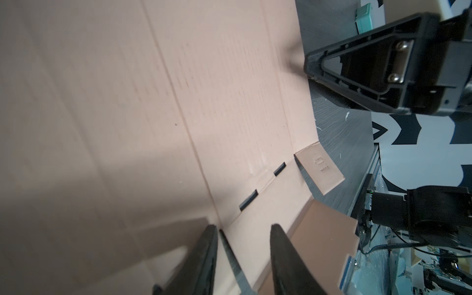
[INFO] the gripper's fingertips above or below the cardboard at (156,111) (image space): below
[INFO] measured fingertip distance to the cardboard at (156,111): 3 inches
